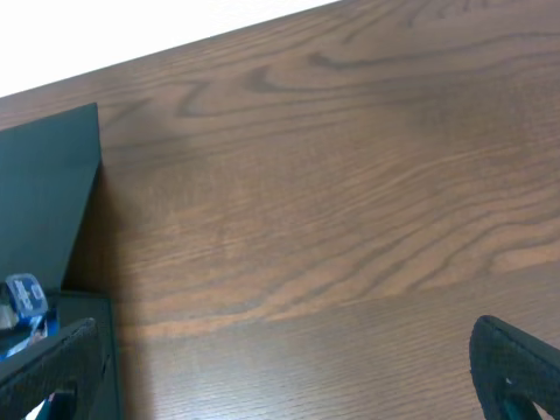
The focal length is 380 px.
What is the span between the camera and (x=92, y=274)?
1.376 feet

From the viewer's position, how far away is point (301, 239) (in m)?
0.391

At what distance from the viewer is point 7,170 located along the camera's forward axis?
472mm

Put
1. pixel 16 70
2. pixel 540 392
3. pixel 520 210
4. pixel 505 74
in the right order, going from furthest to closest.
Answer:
pixel 16 70 > pixel 505 74 > pixel 520 210 > pixel 540 392

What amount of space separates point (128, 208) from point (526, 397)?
424mm

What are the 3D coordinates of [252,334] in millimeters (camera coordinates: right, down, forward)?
(-27, 123, 376)

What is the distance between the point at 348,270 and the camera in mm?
376

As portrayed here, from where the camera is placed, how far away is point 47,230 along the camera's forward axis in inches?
15.41

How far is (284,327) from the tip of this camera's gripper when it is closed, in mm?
289

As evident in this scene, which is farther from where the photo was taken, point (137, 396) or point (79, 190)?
point (79, 190)

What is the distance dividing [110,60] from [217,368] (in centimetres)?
39.9

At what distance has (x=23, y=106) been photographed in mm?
495

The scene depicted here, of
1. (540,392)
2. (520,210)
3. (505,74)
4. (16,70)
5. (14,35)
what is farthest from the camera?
(16,70)

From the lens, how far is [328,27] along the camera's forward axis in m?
0.450

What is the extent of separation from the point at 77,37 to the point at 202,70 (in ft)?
0.510

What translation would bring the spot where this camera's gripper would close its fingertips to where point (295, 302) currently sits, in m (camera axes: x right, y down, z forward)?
(0.016, 0.058, 0.282)

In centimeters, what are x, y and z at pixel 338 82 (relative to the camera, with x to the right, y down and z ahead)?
(6.7, -14.5, 42.9)

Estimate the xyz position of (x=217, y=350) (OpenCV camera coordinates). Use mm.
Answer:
(-62, 140, 377)

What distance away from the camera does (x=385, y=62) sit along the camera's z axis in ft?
1.398

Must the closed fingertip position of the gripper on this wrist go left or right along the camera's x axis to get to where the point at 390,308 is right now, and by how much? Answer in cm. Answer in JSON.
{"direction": "right", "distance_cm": 10.5}

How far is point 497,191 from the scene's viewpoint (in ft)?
1.220

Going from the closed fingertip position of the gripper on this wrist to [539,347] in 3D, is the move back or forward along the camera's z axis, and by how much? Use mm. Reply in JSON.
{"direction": "back", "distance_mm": 22}

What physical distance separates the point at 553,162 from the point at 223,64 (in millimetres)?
375

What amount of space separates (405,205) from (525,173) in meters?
0.121

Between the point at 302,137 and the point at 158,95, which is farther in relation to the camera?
the point at 158,95

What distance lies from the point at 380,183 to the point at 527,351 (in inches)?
13.01

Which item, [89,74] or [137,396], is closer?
[137,396]
